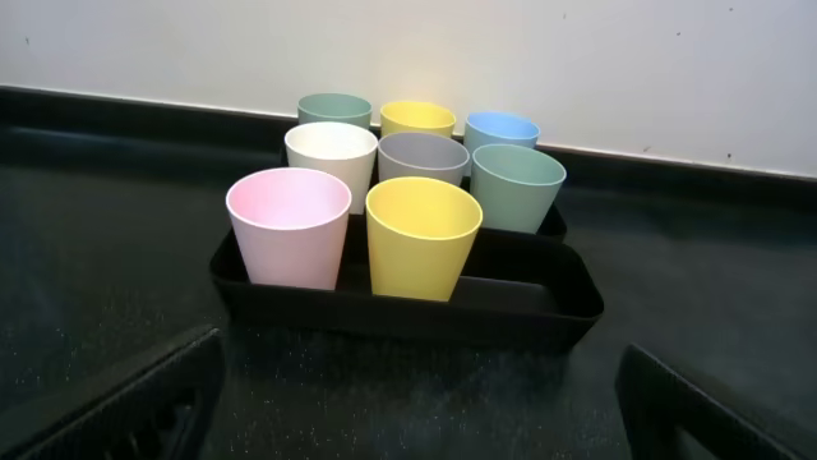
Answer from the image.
**In the camera image, the yellow cup near [424, 212] is absent from which side of the pink cup near [287, 202]: right or left?**
left

**From which side of the photo should a sideways-moving cover start so that the yellow cup near [424, 212] stays visible longer than the pink cup near [287, 202], right or left?**
left

